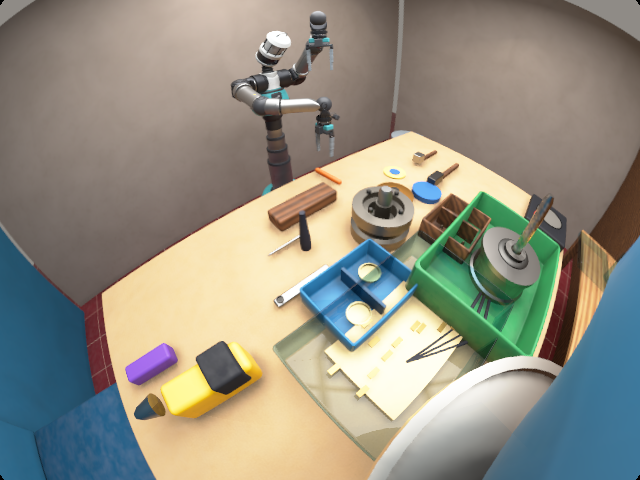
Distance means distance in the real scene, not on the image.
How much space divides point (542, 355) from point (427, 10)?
342.3cm

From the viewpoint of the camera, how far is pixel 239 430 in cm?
46.2

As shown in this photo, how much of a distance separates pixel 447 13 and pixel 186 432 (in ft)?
11.52

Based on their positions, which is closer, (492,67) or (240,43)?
(240,43)

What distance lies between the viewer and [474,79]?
1.73 m

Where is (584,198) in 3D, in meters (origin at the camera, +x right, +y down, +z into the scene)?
(2.654, -0.416, 1.304)

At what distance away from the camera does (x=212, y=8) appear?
976mm

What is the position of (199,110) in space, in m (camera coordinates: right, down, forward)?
(-0.901, -0.969, 1.451)

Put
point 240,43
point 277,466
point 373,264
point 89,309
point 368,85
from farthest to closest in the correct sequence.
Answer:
point 368,85
point 89,309
point 240,43
point 373,264
point 277,466

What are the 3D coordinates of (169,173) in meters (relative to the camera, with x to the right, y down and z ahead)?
(-1.184, -0.523, 1.576)

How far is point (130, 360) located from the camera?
0.56 meters

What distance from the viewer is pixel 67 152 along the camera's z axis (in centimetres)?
88.0

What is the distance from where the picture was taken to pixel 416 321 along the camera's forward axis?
0.64 metres

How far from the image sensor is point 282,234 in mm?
929

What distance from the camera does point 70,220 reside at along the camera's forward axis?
110.4 cm

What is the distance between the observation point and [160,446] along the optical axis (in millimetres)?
389

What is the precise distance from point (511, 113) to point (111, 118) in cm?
341.5

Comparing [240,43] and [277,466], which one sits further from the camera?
[240,43]

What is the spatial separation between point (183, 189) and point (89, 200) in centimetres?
82.0

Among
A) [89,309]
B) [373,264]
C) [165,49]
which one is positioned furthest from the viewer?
[89,309]

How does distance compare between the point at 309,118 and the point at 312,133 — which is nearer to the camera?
the point at 309,118

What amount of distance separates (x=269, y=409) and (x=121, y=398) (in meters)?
0.53

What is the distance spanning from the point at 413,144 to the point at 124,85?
6.618ft
